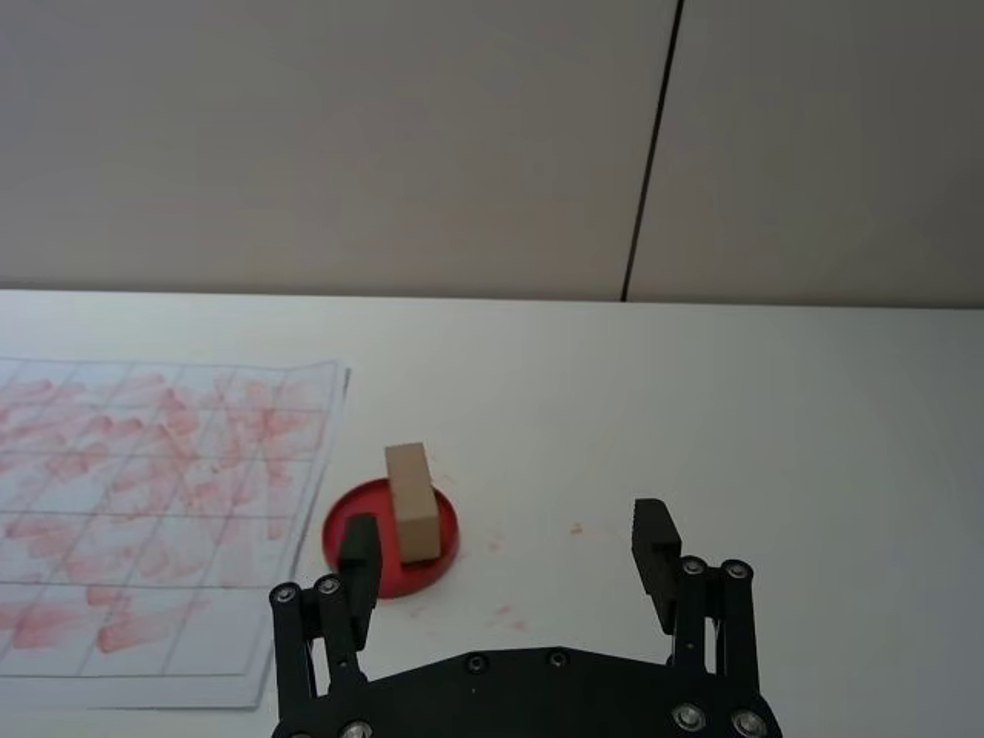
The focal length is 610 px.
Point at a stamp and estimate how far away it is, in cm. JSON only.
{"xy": [411, 494], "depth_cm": 25.4}
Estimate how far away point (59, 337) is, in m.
0.392
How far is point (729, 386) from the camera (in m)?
0.385
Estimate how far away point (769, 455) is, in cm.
34.0
